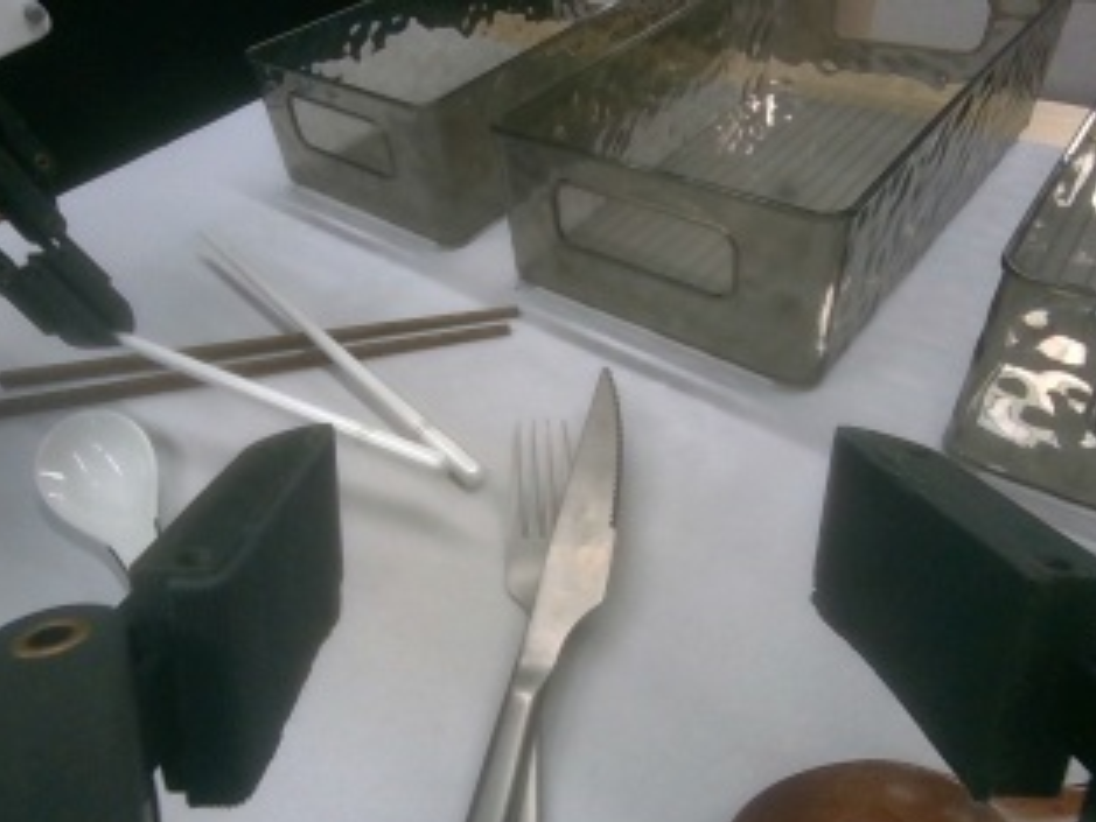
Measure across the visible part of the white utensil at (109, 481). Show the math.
Real size ≈ 4.1 cm
Opposite edges: (70, 523), (150, 439)
Apparent size = sqrt((150 - 70)^2 + (523 - 439)^2) = 116 px
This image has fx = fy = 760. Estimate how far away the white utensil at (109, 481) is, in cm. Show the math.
Distance from the camera = focal length * real size / apparent size = 760 * 4.1 / 116 = 26.9 cm
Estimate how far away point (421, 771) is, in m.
0.209
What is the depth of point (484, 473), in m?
0.282
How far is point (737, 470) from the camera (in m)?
0.268
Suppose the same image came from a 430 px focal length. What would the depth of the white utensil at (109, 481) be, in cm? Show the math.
Distance from the camera = focal length * real size / apparent size = 430 * 4.1 / 116 = 15.2 cm
